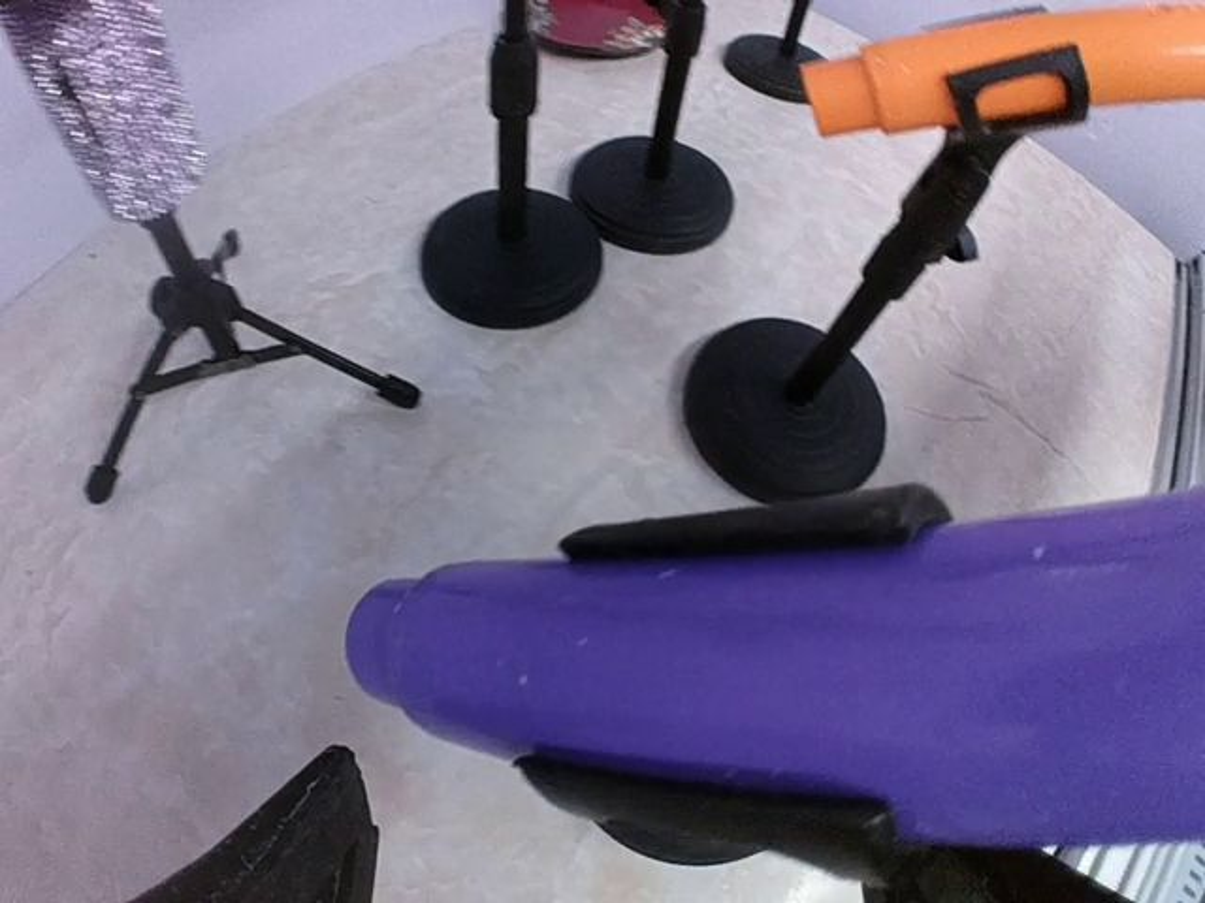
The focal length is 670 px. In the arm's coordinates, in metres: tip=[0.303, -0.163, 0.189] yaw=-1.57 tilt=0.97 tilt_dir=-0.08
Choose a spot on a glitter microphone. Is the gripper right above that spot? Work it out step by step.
Glitter microphone: pixel (95, 57)
Where the gripper would land: (612, 781)
Error right in the picture ≈ -0.122 m
Error up in the picture ≈ 0.129 m
Picture right, in the arm's axes = (cos(yaw), sin(yaw)) = (cos(-1.57), sin(-1.57)) = (0.001, -1.000)
Picture up, in the arm's axes = (-sin(yaw), cos(yaw)) = (1.000, 0.001)
Move = error right × picture right + error up × picture up = -0.122 × (0.001, -1.000) + 0.129 × (1.000, 0.001) = (0.129, 0.122) m
Goal = tip + move = (0.303, -0.163) + (0.129, 0.122) = (0.432, -0.041) m
Distance to move = √(0.129² + 0.122²) = 0.178 m
Lined up (within 0.02 m)? 0.178 ≥ 0.02, so no
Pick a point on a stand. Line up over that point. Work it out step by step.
Stand: pixel (191, 300)
Where the gripper would land: (612, 781)
Error right in the picture ≈ -0.182 m
Error up in the picture ≈ 0.193 m
Picture right, in the arm's axes = (cos(yaw), sin(yaw)) = (cos(-1.57), sin(-1.57)) = (0.001, -1.000)
Picture up, in the arm's axes = (-sin(yaw), cos(yaw)) = (1.000, 0.001)
Move = error right × picture right + error up × picture up = -0.182 × (0.001, -1.000) + 0.193 × (1.000, 0.001) = (0.193, 0.182) m
Goal = tip + move = (0.303, -0.163) + (0.193, 0.182) = (0.496, 0.019) m
Distance to move = √(0.193² + 0.182²) = 0.265 m
Lined up before moving (within 0.02 m)? 0.265 ≥ 0.02, so no
